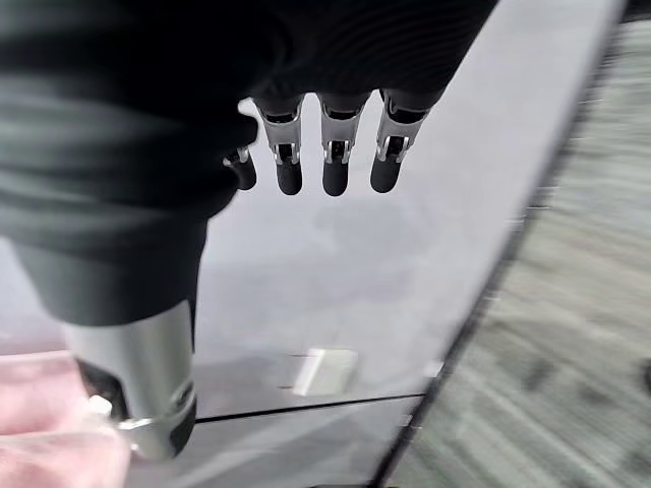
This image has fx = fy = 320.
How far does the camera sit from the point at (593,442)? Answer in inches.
It's roughly 20.6 in from the lens.
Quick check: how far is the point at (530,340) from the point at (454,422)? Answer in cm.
My estimate is 24.2 cm.
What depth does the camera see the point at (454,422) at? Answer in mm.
Around 704 mm.
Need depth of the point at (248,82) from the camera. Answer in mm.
Roughly 64 mm from the viewpoint.
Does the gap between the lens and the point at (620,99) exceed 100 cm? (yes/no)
no
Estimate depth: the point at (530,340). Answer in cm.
Somewhere near 63.0 cm.
